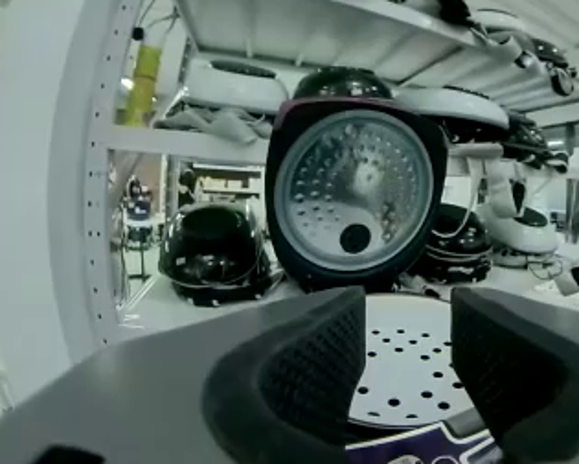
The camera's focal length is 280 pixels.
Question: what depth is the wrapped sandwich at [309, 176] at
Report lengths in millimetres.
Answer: I'd need a view that shows the wrapped sandwich, and this one doesn't.

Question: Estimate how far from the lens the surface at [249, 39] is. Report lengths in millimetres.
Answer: Estimated at 902 millimeters.

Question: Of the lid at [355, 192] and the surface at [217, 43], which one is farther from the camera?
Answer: The surface at [217, 43], I'd say.

